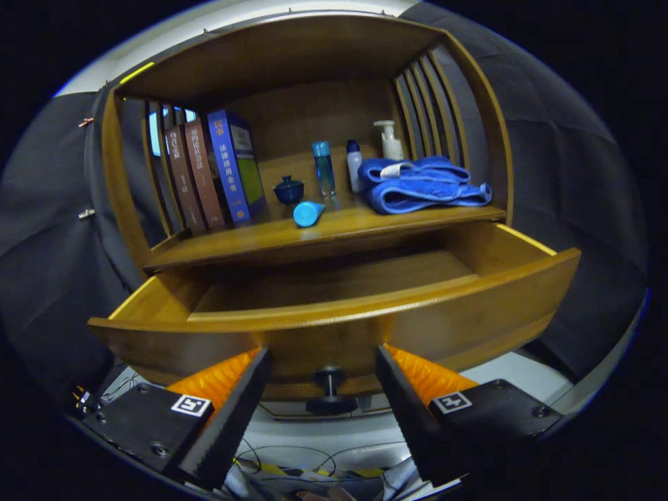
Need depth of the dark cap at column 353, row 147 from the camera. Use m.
~0.447 m

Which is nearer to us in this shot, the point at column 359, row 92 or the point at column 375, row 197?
The point at column 375, row 197

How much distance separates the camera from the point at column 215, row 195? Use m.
~0.392 m

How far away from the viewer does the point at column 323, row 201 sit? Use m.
~0.460 m

